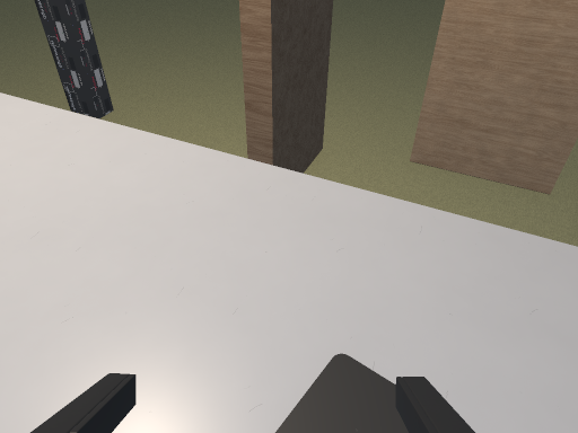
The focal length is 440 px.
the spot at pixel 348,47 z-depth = 2.72m
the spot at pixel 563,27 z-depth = 1.26m
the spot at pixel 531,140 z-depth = 1.48m
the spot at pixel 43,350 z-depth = 0.36m
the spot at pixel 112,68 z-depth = 2.42m
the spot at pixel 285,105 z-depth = 1.30m
